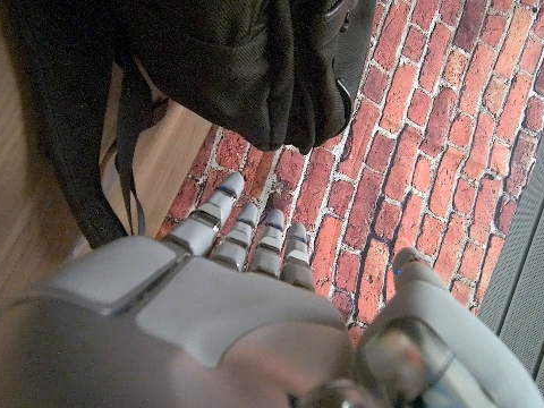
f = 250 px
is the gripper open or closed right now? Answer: it's open, with the thumb held well apart from the fingers.
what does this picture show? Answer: a grey robotic hand reaching out near a black fabric bag, over a surface with a red brick pattern.
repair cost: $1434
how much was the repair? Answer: the repair cost $1434.
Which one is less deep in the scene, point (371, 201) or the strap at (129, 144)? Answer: the strap at (129, 144)
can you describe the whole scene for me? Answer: a grey robotic hand comes in from the bottom of the view, with its fingers over a red brick-patterned surface. a black bag with dangling straps is at the top left, next to a wood-look surface. there's a grey perforated strip along the right side.
